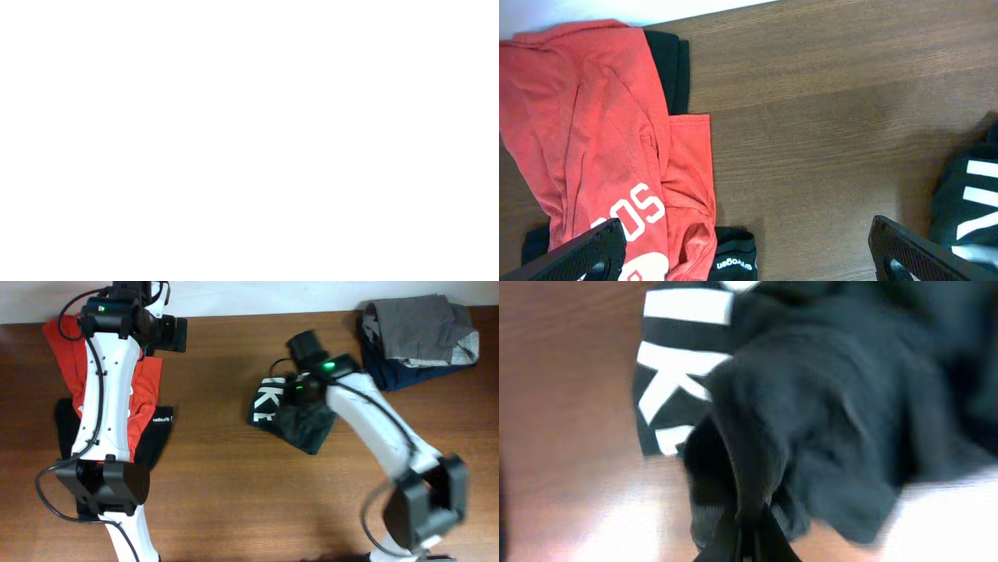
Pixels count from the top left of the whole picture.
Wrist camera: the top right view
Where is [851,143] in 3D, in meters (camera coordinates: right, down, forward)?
(0.138, 0.003, 0.341)

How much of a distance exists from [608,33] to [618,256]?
36.6 cm

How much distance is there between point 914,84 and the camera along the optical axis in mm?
341

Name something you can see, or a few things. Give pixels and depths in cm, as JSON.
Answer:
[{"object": "red shirt", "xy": [593, 132], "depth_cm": 34.0}]

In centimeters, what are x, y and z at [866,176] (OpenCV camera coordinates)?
(15.5, 4.7, 33.5)

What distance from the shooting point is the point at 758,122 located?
354 millimetres

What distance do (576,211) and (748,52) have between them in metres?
0.314

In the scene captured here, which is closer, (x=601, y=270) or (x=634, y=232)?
(x=601, y=270)

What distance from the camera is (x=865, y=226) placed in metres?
0.329

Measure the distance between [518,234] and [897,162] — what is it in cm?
54.2

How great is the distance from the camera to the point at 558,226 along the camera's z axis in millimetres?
339

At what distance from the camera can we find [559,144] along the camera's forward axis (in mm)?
352

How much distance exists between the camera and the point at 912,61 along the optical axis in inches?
13.57

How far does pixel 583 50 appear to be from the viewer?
360mm

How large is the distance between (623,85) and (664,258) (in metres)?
0.238

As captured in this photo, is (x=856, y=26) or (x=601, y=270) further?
(x=856, y=26)

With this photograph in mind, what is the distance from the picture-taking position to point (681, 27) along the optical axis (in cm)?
37.8

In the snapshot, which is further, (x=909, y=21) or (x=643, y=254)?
(x=909, y=21)
